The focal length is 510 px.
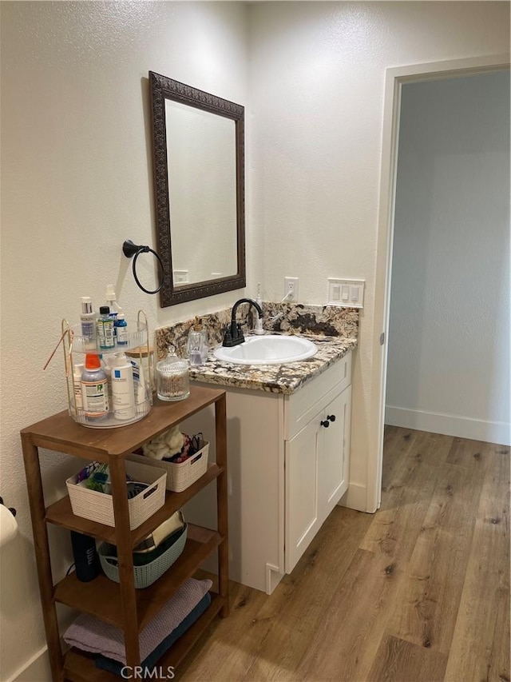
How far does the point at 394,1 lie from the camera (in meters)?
1.96

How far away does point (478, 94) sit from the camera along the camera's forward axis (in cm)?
282

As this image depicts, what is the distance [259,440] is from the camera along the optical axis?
5.88 ft

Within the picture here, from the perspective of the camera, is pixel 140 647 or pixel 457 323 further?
pixel 457 323

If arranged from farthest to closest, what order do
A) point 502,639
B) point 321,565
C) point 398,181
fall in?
point 398,181
point 321,565
point 502,639

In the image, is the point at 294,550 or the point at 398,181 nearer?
the point at 294,550

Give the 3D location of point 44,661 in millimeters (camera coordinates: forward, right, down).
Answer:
(1527, -637, 966)

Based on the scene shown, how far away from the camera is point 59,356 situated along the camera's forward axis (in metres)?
1.50

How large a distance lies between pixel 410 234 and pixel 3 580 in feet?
8.98

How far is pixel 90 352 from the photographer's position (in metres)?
1.34

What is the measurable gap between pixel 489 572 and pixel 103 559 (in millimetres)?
1511

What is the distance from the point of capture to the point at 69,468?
1569mm

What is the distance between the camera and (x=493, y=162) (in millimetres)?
2840

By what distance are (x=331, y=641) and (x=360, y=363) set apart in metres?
1.11

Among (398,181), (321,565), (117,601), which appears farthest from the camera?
(398,181)

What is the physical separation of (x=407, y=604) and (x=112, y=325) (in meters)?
1.48

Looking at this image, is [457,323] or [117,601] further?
[457,323]

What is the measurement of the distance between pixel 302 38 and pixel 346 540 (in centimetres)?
217

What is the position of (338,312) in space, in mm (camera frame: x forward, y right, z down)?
(2299, 375, -131)

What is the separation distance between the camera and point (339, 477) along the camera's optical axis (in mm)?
2307

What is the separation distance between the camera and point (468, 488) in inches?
104

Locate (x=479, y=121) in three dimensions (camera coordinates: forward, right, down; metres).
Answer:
(2.84, 1.26, -1.23)

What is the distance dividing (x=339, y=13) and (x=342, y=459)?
1879 mm
